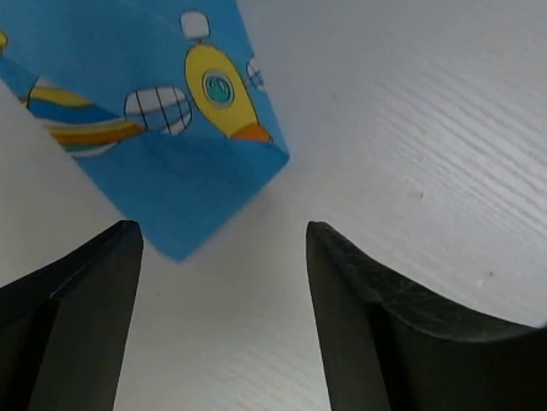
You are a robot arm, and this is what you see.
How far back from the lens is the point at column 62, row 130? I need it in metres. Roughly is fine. It's about 0.18 metres away.
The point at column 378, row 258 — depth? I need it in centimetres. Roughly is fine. Roughly 18 centimetres from the viewpoint.
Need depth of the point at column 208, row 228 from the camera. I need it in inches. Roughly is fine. Maybe 7 inches.
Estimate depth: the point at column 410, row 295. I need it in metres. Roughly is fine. Roughly 0.09 metres from the viewpoint.
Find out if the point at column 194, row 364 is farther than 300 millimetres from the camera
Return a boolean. False
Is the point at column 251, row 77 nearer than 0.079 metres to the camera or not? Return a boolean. False
